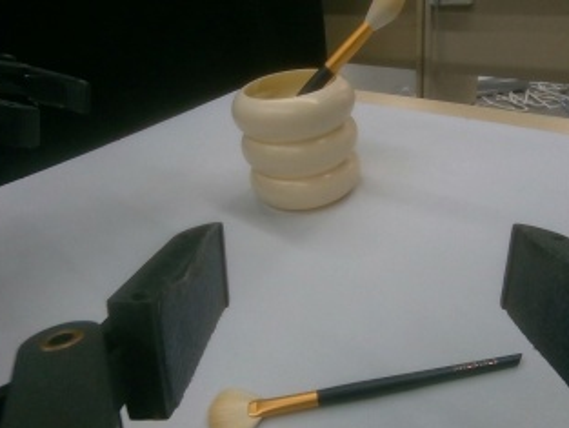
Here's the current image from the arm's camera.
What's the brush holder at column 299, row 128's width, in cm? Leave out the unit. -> 9.6
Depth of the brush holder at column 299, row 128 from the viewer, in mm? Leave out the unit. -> 298
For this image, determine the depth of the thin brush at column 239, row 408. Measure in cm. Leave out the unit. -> 19.7
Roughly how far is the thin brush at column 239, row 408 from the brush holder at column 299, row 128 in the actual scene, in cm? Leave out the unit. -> 19.3
